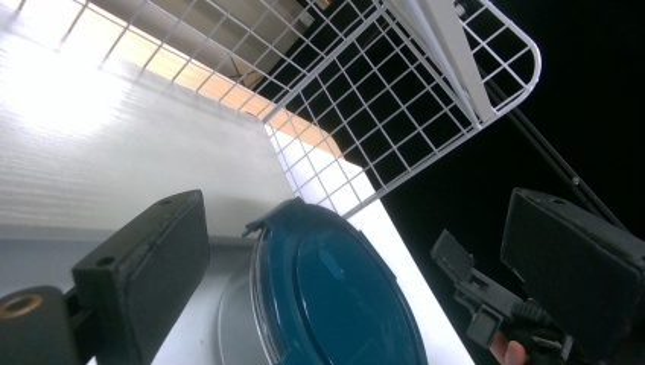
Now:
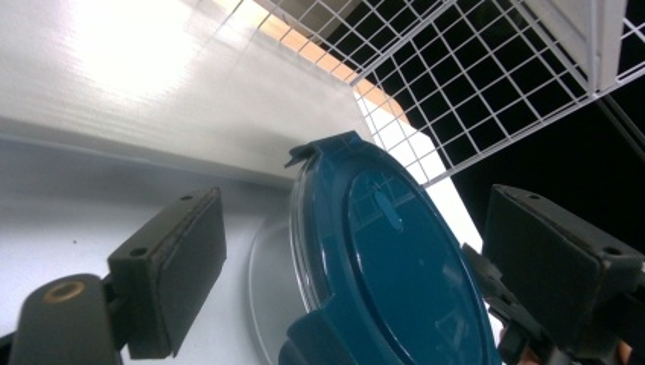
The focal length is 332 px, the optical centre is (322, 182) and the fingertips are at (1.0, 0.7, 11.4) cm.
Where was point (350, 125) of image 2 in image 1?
[270, 167]
